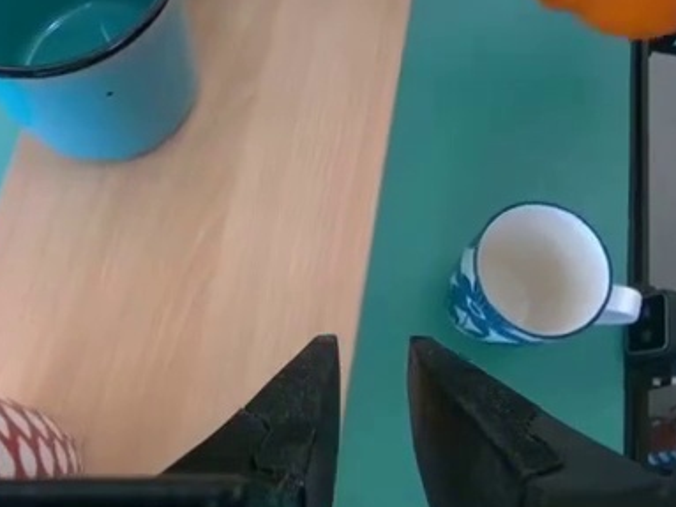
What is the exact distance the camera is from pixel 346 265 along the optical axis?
293 mm

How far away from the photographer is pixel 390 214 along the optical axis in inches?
17.92

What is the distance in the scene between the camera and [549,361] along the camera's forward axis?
434 mm

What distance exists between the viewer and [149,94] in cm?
25.4

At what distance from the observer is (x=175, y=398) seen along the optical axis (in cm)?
26.9

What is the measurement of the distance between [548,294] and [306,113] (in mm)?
180

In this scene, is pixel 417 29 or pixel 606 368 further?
pixel 417 29

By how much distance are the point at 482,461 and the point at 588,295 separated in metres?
0.306

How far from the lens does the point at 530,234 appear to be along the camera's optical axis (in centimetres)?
35.4

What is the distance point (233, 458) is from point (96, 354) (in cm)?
23.7

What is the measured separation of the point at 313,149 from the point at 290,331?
3.90 inches

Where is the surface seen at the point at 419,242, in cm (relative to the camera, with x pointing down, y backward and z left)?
(-0.8, -45.1, -6.3)

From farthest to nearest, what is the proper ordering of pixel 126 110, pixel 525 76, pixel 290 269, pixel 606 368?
pixel 525 76 → pixel 606 368 → pixel 290 269 → pixel 126 110

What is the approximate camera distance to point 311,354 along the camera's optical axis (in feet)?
0.317

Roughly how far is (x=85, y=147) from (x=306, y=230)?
11.6 cm

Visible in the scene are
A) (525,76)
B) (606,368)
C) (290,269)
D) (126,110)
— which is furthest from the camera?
(525,76)

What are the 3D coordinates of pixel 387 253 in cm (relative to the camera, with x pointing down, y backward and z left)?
(0.0, -44.7, -3.8)

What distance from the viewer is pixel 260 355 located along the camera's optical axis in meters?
0.277

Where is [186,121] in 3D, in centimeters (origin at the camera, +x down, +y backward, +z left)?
(-7.2, -30.8, 8.2)

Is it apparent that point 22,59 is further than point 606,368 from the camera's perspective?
No

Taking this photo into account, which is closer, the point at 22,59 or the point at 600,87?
the point at 22,59

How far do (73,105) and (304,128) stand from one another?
121 millimetres

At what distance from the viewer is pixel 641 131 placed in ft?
1.626
